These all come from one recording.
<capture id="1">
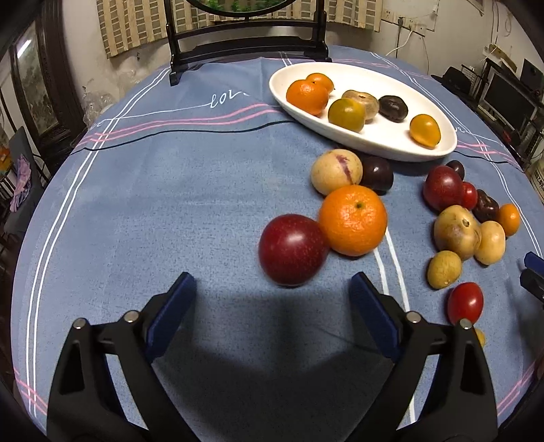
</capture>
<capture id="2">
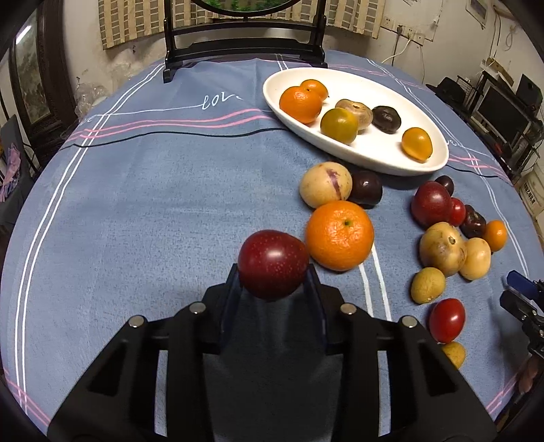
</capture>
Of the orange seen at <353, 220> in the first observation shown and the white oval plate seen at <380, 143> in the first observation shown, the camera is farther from the white oval plate.
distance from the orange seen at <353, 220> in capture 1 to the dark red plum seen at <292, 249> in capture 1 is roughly 4.1 centimetres
